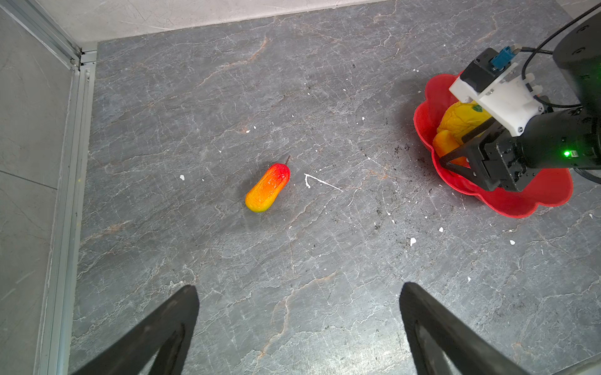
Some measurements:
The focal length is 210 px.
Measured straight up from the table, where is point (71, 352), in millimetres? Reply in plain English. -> It's 0 millimeters up.
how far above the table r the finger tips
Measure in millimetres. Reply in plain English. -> The drop is 224 millimeters.
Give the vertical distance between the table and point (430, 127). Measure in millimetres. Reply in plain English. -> Its height is 20 millimeters.
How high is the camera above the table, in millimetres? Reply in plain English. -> The camera is at 330 millimeters.
